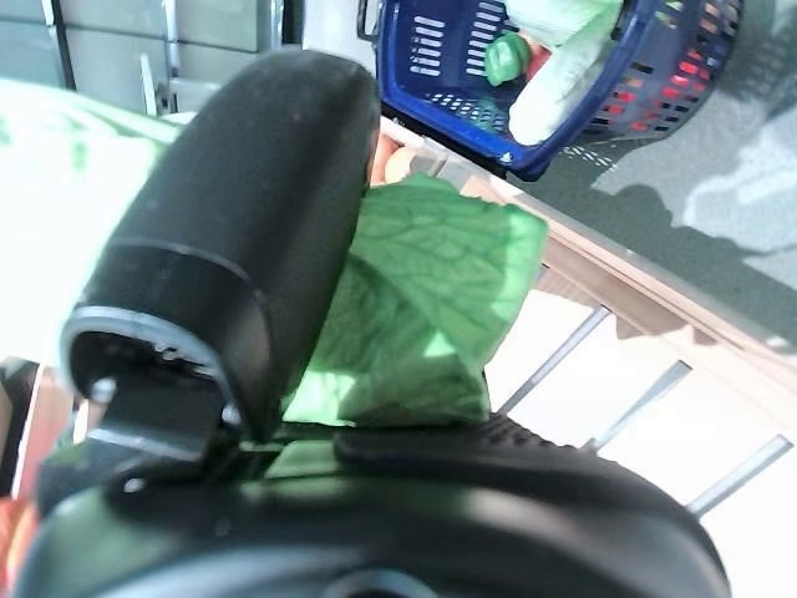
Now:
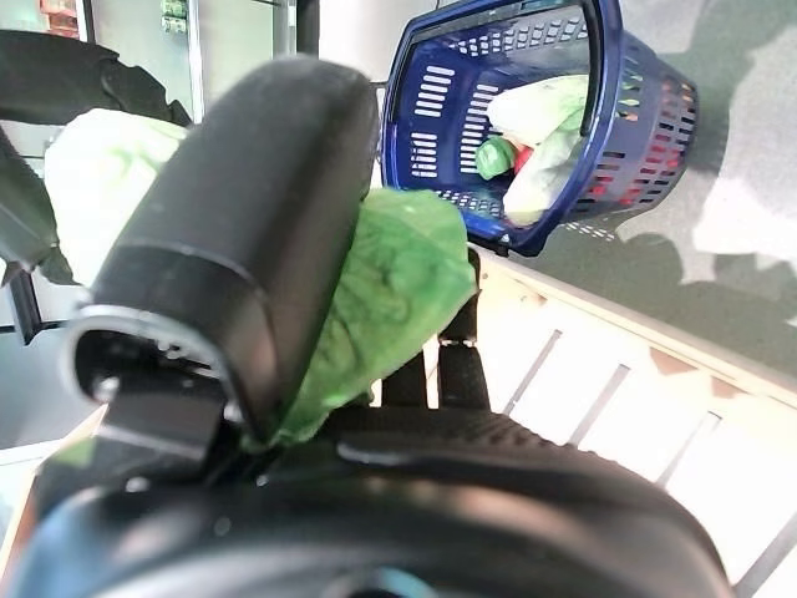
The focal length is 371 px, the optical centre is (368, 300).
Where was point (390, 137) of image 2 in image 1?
[390, 20]
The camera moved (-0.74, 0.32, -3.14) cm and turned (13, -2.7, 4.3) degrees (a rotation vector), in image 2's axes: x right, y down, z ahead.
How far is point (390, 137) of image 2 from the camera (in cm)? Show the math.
In image 1: (390, 20)
Lens distortion: small
Corrected for the turn = (390, 20) rotated by (-13, 2.7, -4.3) degrees = (388, 133)
Parallax in y = 133 − 137 = -4 px, too small to triangulate
Depth by eye ≈ 75.4 cm
